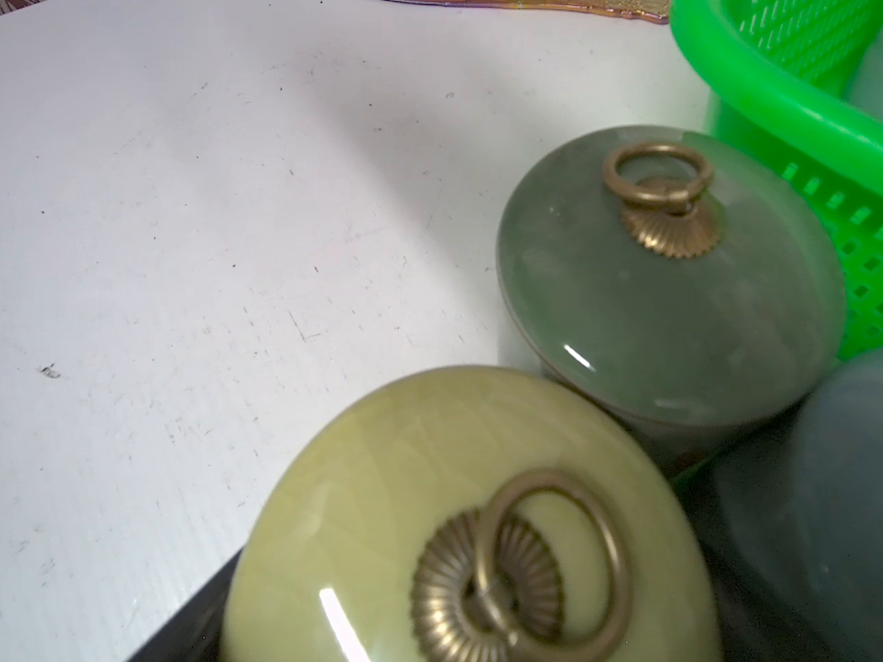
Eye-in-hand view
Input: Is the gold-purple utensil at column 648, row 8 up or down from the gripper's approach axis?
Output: up
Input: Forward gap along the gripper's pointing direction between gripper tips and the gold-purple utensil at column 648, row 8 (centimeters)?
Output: 29.2 centimeters
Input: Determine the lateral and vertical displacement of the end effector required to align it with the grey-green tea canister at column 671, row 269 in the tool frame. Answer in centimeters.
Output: right by 4.1 centimeters, up by 5.1 centimeters
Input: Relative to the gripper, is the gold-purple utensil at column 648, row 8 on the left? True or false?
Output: false
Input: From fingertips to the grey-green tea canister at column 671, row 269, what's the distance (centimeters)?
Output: 7.0 centimeters
